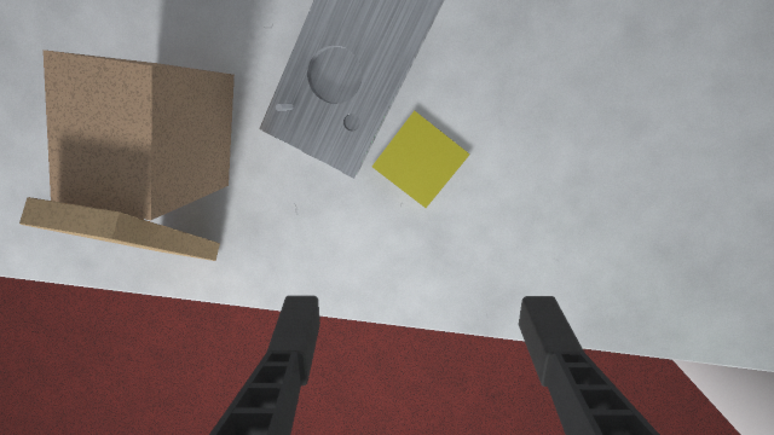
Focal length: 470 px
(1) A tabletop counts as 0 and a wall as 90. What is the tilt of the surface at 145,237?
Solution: 90 deg
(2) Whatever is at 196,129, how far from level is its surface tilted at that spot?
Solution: 90 deg
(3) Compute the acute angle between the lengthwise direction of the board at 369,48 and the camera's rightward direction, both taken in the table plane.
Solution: 63 deg
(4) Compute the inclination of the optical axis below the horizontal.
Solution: 74 deg
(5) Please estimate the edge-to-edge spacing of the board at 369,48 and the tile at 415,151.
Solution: 6 millimeters
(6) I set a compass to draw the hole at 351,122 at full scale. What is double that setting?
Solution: 11 millimeters
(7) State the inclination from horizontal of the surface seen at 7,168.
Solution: 0 deg
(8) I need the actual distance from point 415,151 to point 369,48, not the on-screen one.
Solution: 72 millimeters
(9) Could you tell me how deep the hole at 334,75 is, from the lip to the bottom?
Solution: 9 millimeters
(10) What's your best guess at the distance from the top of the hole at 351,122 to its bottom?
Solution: 6 millimeters
